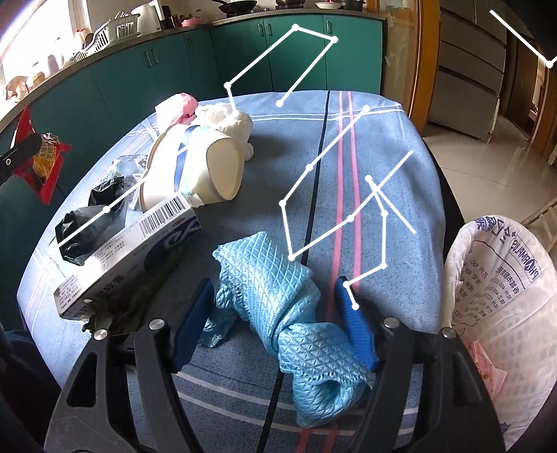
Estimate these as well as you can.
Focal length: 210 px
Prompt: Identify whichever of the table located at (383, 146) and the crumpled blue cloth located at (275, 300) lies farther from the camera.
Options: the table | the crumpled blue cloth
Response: the table

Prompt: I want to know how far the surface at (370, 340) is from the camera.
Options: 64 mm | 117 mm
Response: 64 mm

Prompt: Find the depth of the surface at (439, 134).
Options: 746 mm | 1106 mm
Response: 1106 mm

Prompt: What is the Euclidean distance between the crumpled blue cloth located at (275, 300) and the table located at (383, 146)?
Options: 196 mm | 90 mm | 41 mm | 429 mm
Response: 196 mm

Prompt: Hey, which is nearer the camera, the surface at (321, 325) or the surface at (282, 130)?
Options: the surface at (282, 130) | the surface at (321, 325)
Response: the surface at (321, 325)

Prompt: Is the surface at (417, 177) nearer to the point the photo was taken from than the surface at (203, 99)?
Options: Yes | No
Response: Yes

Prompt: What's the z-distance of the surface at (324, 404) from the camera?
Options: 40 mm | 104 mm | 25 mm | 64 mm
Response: 64 mm

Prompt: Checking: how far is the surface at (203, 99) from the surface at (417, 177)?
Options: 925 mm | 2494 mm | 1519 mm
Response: 1519 mm

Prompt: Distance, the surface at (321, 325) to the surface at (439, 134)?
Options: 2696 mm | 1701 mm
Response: 1701 mm

